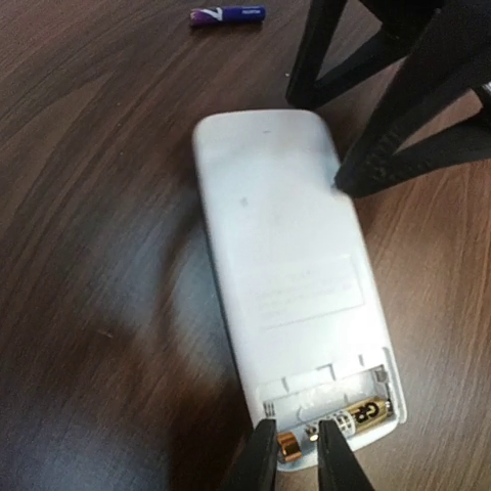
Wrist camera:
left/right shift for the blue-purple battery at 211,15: Left 48mm
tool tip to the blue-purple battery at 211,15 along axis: 131mm
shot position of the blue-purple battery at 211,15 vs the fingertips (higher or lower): Higher
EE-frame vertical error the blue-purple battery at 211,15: Up 143mm
